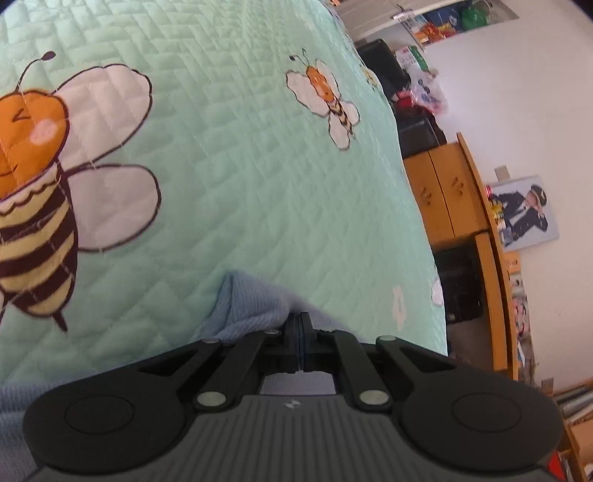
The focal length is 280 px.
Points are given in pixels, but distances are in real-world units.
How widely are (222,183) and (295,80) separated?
0.616 feet

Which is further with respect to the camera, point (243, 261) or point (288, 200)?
point (288, 200)

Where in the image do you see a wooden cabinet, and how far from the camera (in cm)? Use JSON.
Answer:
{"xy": [445, 189], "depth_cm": 103.0}

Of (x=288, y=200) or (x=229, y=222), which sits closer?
(x=229, y=222)

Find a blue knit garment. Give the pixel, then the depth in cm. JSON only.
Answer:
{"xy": [252, 300], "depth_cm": 12.3}

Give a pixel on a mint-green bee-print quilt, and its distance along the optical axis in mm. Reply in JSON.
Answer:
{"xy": [259, 178], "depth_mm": 162}

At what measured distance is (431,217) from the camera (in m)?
1.058

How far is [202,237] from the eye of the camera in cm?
11.9

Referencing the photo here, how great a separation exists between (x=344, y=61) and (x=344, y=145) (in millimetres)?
301

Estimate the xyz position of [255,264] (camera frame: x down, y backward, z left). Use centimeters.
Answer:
(0.7, -14.1, 1.8)

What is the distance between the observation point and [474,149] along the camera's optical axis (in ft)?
4.449

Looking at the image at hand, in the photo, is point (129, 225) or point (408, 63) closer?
point (129, 225)

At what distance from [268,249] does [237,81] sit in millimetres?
125

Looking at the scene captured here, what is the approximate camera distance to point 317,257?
18.9cm

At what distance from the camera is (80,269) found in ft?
0.238

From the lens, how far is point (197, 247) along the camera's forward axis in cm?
11.6

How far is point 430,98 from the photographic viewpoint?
145.1 centimetres

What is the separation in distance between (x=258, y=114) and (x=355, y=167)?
0.158 m

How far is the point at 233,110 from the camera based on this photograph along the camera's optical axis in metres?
0.158

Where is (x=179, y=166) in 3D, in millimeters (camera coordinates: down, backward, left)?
(-39, -117, 52)
